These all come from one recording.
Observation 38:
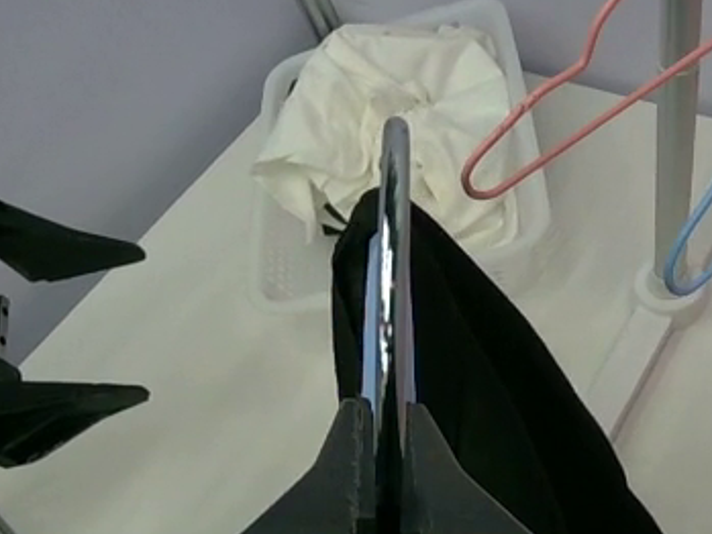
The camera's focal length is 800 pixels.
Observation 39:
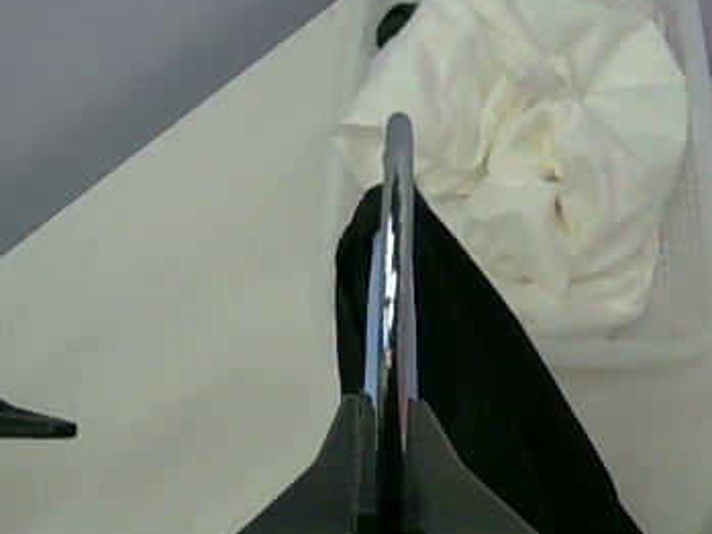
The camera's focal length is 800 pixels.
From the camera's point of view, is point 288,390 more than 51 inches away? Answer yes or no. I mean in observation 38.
no

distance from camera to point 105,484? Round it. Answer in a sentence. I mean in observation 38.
The distance between the lens and point 105,484 is 30 inches.

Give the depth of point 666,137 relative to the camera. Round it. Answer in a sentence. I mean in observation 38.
Point 666,137 has a depth from the camera of 20 inches.

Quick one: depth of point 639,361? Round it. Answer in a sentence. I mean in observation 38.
The estimated depth of point 639,361 from the camera is 24 inches.

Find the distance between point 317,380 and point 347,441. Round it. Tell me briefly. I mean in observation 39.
Straight-line distance, point 317,380 to point 347,441: 19 inches.

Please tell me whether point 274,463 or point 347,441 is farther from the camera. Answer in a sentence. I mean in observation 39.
Of point 274,463 and point 347,441, the one with the larger depth is point 274,463.

